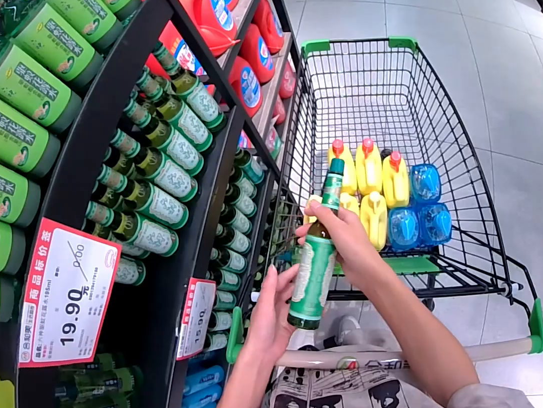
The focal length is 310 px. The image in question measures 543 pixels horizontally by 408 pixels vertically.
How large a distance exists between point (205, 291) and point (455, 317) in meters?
1.181

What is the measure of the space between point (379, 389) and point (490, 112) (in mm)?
1791

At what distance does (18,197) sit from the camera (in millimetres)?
212

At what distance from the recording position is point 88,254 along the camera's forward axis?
26.5 centimetres

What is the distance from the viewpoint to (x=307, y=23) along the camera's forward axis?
201.4 cm

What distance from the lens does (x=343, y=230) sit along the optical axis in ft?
1.252

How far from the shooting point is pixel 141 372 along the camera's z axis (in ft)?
1.537

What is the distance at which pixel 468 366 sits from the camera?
287 millimetres

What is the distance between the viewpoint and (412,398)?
284mm

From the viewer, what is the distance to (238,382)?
14.29 inches

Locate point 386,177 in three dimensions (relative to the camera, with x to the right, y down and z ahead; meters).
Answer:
(0.311, -0.075, 0.794)

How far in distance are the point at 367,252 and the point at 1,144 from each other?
0.411 metres

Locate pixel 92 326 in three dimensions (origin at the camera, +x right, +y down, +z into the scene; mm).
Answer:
(-189, 127, 266)

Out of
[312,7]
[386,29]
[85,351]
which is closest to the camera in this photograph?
[85,351]

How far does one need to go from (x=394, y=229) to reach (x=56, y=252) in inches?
28.35

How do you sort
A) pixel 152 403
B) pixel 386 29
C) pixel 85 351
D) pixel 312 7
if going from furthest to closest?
1. pixel 312 7
2. pixel 386 29
3. pixel 152 403
4. pixel 85 351

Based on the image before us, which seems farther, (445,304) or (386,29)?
(386,29)

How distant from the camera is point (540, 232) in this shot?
3.567 feet

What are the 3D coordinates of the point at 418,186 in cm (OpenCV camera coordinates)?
(40.3, -5.2, 77.4)

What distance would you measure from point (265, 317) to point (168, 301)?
201 millimetres

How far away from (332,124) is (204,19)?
1.895 feet

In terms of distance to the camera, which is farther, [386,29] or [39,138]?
[386,29]

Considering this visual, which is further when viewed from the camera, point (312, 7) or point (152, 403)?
point (312, 7)
